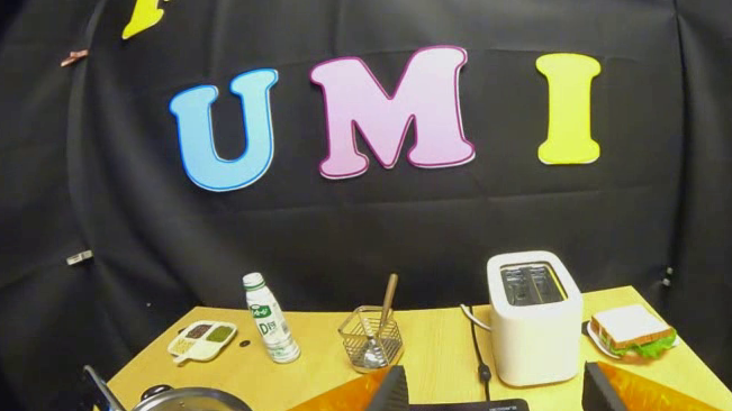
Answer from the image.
Question: What's the range from the camera to the sandwich @ (631, 328)?
Answer: 0.427 m

Question: Guess how far the white toaster @ (535, 320) is from the lens.
Answer: 0.405 m

Question: depth of the spot at pixel (364, 90)
Answer: 0.867 m

Question: Tell me the distance from the camera to the spot at pixel (414, 270).
Answer: 0.927 m

